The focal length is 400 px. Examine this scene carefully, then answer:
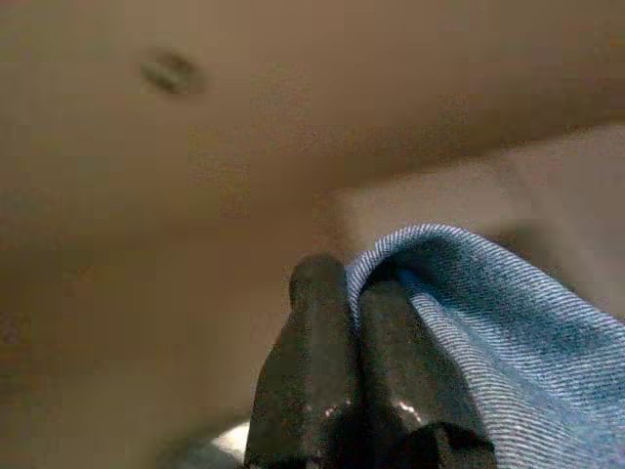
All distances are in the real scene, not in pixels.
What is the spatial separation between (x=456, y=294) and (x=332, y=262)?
0.03m

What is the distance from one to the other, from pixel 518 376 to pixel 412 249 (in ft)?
0.11

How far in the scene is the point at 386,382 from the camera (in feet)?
0.19

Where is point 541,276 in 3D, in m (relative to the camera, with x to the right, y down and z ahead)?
(0.049, 0.009, 0.085)

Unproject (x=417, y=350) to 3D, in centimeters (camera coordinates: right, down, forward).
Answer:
(1.6, 1.8, 6.1)

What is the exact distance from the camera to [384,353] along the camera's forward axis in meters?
0.06

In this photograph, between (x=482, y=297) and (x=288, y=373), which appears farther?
(x=482, y=297)

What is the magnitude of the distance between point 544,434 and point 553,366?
2.3cm

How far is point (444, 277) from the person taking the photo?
92mm

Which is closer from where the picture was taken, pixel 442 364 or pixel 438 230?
pixel 442 364

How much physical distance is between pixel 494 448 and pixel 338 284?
0.04 meters

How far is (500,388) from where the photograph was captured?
2.84 inches

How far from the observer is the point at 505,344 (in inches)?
3.43

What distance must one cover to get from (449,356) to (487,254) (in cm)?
3.2

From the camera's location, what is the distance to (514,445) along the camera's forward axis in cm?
6.1

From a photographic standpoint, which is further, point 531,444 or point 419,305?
point 419,305

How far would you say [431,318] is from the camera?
85 millimetres

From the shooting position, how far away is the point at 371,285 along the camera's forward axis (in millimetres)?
78

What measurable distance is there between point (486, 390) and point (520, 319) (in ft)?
0.07

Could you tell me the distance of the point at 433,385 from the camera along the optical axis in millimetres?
57

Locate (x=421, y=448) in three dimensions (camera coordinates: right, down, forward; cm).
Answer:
(1.4, 2.9, 5.3)
